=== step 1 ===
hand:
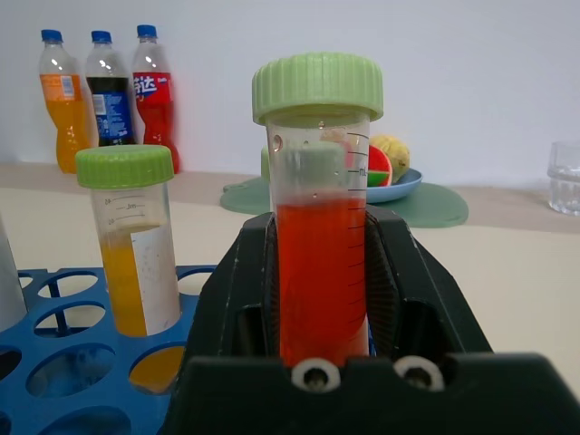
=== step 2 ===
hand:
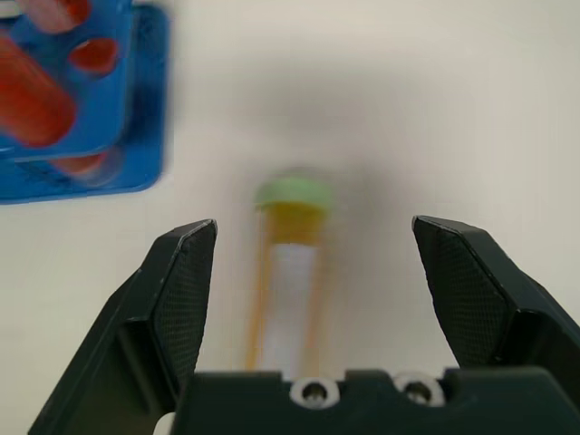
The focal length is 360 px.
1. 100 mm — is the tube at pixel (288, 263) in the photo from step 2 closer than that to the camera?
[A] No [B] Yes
[A]
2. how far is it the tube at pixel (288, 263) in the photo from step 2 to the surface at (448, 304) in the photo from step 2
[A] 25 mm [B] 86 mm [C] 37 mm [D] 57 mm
[B]
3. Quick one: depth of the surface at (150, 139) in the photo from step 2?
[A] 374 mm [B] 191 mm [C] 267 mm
[B]
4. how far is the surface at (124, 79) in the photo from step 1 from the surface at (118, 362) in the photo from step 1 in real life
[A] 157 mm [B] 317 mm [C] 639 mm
[C]
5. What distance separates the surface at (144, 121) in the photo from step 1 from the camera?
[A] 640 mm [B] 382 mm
[A]
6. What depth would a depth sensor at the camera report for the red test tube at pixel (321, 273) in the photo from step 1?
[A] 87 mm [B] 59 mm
[A]
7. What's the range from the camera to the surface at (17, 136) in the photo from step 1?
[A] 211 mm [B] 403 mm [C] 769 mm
[C]
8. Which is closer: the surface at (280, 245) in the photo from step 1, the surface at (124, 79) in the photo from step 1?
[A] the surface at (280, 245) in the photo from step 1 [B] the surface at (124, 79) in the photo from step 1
[A]
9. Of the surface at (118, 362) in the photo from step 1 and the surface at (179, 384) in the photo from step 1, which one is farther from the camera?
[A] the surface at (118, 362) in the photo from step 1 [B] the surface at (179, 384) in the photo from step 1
[A]
